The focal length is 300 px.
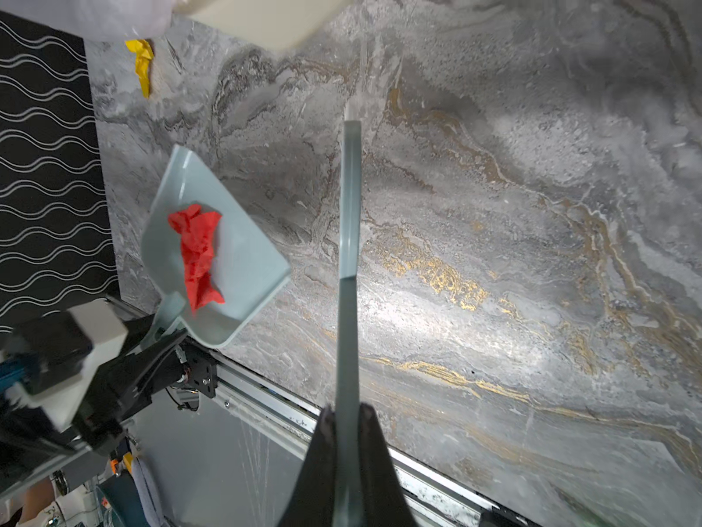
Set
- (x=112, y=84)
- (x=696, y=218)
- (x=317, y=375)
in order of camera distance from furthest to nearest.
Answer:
(x=112, y=84) → (x=317, y=375) → (x=696, y=218)

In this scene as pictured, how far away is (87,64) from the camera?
532 mm

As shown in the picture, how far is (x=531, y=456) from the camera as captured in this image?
0.856ft

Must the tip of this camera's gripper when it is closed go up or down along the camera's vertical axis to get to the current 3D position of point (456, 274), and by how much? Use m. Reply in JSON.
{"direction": "up", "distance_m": 0.040}

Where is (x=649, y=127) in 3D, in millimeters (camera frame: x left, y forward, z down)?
(-185, 185, -79)

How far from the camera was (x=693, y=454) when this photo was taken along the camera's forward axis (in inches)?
8.12

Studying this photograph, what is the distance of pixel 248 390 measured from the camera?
458 mm

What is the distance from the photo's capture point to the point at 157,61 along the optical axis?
1.385 feet

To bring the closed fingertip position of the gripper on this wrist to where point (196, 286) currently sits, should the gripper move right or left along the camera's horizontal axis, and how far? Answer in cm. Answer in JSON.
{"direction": "left", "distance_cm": 13.5}

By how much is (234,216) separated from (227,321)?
9.5cm

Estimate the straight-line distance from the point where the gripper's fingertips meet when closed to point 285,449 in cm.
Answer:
40.4

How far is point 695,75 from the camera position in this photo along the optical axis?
0.172 meters

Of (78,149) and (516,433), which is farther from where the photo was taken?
(78,149)

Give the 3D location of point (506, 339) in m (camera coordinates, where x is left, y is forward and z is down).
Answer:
(-0.131, 0.252, 0.059)

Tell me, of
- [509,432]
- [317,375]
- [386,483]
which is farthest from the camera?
[317,375]

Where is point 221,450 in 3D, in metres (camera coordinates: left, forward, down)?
(0.231, 0.529, 0.311)

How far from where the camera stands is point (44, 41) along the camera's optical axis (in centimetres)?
52.7

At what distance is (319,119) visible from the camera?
0.994 feet

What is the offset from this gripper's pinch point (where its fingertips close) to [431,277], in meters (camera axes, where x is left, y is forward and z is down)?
(-0.077, 0.180, -0.036)

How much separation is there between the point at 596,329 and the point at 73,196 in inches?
34.11

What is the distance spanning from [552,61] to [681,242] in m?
0.136

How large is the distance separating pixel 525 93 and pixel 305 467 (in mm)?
254

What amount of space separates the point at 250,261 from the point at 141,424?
728 mm

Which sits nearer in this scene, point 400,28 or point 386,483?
point 386,483

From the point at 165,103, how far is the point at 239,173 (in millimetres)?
183

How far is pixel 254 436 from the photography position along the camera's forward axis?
0.466 metres

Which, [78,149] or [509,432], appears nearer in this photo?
[509,432]
